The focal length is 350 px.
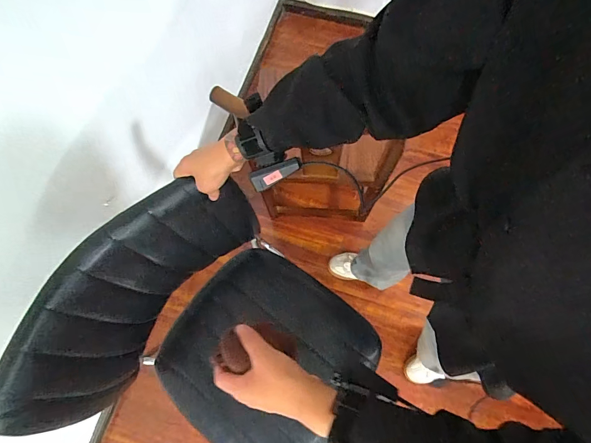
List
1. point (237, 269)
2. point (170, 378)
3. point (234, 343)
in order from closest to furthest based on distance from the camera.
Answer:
point (234, 343) < point (170, 378) < point (237, 269)

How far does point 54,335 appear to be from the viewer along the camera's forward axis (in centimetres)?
50.8

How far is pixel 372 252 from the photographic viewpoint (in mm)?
940

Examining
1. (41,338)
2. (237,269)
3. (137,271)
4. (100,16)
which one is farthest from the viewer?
(100,16)

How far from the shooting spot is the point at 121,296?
58.1 cm

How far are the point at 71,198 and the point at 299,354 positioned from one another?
26.46 inches

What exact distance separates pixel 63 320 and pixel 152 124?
1751 millimetres

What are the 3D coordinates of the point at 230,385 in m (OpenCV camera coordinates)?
(-0.070, 0.179, 0.376)

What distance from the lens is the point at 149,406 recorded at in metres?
1.224

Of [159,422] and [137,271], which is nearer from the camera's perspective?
[137,271]

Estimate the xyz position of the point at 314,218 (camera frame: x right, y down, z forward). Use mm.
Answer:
(79, -8, 1364)

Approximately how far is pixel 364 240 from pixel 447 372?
86.8 cm

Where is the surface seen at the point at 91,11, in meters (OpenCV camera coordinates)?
(-0.759, -0.782, 1.316)

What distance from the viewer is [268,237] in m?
1.352

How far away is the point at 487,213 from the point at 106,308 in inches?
22.36

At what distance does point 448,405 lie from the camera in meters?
1.158

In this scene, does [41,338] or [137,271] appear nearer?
[41,338]

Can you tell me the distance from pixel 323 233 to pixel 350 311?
0.530m

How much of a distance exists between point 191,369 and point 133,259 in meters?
0.360

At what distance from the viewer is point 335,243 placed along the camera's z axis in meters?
1.360

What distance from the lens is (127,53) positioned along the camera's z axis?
1607 millimetres

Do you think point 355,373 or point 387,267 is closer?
point 355,373

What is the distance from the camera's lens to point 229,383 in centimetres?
37.6
